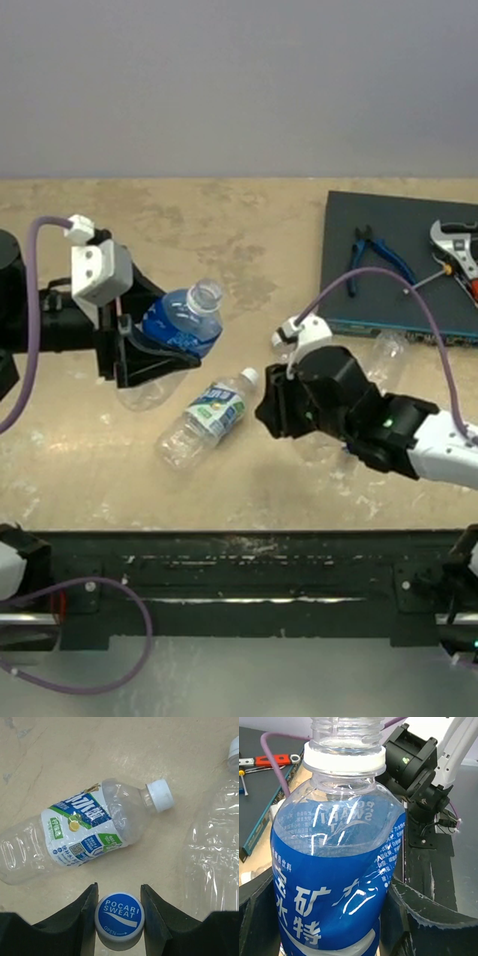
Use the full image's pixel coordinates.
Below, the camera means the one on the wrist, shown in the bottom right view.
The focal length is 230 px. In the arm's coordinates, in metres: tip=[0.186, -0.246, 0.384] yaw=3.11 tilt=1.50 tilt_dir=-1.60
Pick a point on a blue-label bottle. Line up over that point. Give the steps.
Blue-label bottle: at (338, 859)
Where the gripper would land: (332, 866)
Error right in the picture ≈ 0.006 m
Error up in the picture ≈ -0.031 m, ignoring height (the point only appears above the landing spot because of the viewpoint)
Picture right, in the arm's axes = (cos(yaw), sin(yaw)) = (cos(3.11), sin(3.11)) = (-1.000, 0.032)
Picture up, in the arm's axes = (-sin(yaw), cos(yaw)) = (-0.032, -1.000)
Move = error right * picture right + error up * picture up = 0.006 * (-1.000, 0.032) + (-0.031) * (-0.032, -1.000) = (-0.005, 0.031) m
New position = tip + move = (0.186, -0.246) + (-0.005, 0.031) = (0.181, -0.215) m
Length of the move = sqrt((-0.005)^2 + 0.031^2) = 0.031 m
Lined up to begin with (within 0.02 m)? 0.031 >= 0.02, so no
